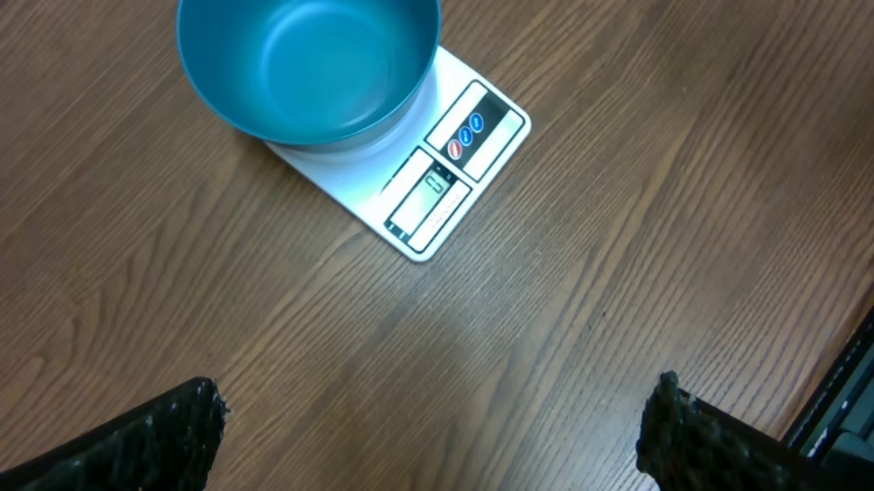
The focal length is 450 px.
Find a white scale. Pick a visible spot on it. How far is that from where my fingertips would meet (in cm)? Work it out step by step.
Where the fingertips would meet: pixel (434, 403), depth ≈ 9.5 cm
White scale: pixel (411, 179), depth ≈ 34.6 cm
Forward = object depth - fingertip depth = 34.6 - 9.5 = 25.1 cm
Right of the fingertips ≈ -2.1 cm
Down from the fingertips ≈ -8.6 cm
Distance = √(forward² + right² + down²) = √(25.1² + (-2.1)² + (-8.6)²) = 26.6 cm
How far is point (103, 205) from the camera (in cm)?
35.9
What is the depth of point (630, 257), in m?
0.36
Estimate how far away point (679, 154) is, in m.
0.38
